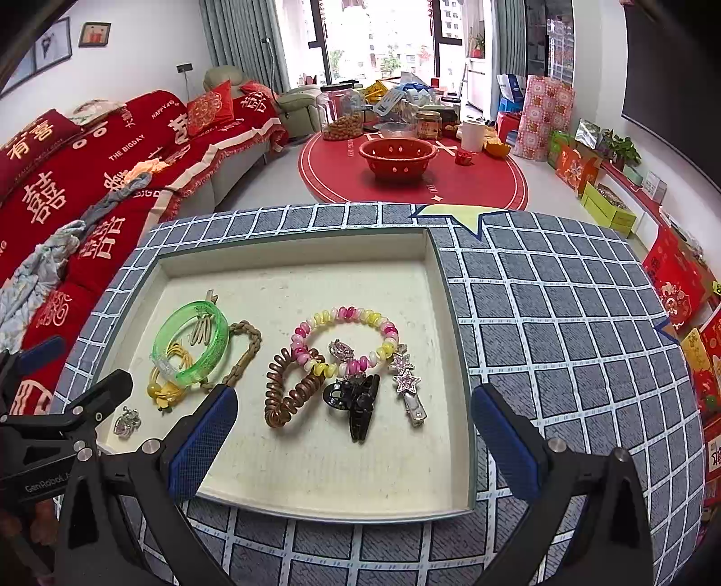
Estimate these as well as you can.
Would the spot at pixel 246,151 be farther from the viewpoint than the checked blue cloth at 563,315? yes
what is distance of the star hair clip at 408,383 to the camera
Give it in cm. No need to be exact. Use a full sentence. In camera coordinates, the star hair clip at 408,383 has a depth of 17 cm.
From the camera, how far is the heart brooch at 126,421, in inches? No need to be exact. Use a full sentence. Measured from the camera, the heart brooch at 126,421 is 6 in away.
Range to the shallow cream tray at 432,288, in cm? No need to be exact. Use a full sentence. Measured from the camera, the shallow cream tray at 432,288 is 22 cm away.
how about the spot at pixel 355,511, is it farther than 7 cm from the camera yes
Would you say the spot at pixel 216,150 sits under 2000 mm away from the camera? yes
